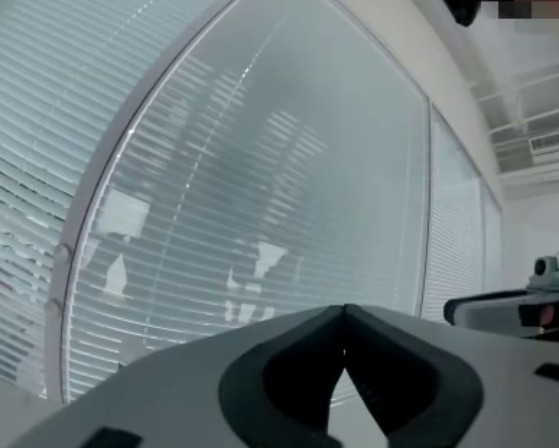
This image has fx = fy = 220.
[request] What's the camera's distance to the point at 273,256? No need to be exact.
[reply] The depth is 54 centimeters.
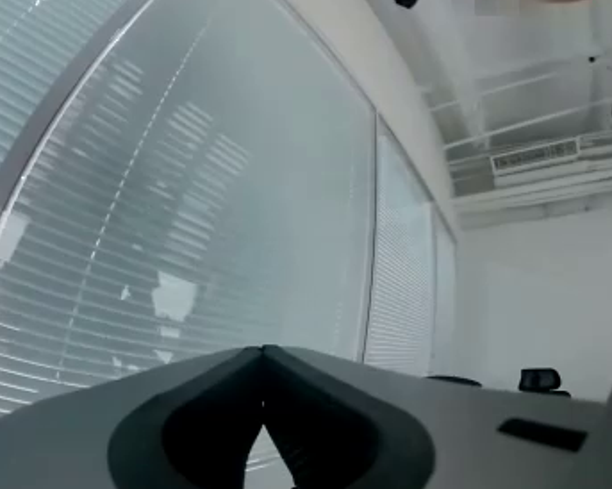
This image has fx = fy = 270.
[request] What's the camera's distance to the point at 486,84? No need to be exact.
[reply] The depth is 222 centimeters.
